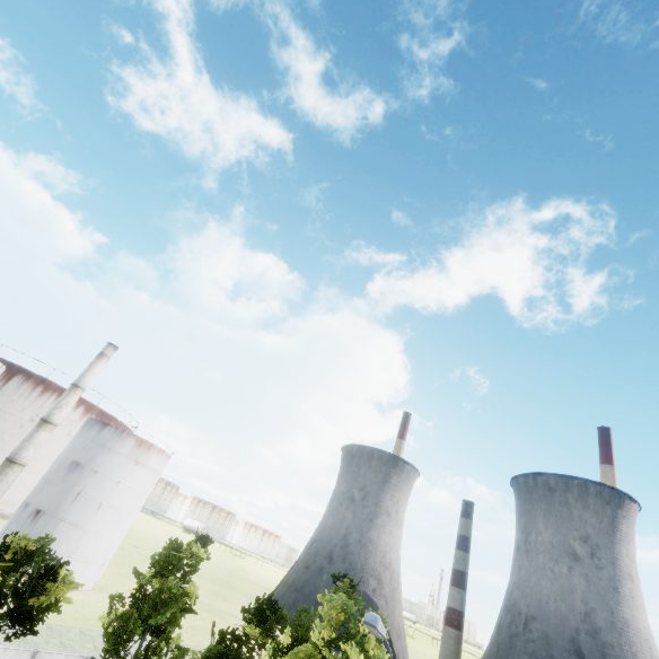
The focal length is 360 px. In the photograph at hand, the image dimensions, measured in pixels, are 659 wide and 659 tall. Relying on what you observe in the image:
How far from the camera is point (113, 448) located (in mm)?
48411

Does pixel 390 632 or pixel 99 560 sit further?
pixel 390 632

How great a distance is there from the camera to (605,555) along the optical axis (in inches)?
2664

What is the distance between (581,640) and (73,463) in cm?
8285

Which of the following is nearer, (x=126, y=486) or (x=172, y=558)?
(x=172, y=558)

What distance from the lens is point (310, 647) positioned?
1471 cm

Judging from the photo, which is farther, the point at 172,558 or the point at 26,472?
the point at 26,472

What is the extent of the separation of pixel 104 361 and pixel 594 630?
87779mm

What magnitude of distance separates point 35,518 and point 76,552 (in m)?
6.20

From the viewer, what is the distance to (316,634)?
15345 mm

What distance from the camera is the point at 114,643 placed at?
20.4 m

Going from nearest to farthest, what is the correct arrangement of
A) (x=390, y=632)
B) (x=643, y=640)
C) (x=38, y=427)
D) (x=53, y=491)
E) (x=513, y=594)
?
(x=38, y=427)
(x=53, y=491)
(x=643, y=640)
(x=513, y=594)
(x=390, y=632)

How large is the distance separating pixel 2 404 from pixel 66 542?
41361 millimetres

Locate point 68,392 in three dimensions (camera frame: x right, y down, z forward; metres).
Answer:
(-31.81, 7.61, 44.79)

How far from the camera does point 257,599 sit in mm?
21190

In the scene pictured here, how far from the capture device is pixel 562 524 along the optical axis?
7242 cm

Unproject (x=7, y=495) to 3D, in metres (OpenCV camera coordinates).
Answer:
(-57.95, 29.94, 66.74)

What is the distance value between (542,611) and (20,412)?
10289 centimetres

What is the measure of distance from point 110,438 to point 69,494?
23.9ft

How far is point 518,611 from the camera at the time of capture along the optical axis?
225 feet

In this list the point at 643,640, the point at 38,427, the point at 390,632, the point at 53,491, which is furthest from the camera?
the point at 390,632

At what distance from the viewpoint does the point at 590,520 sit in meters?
71.1

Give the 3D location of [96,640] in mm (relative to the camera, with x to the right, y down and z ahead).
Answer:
(-20338, 27176, 32557)
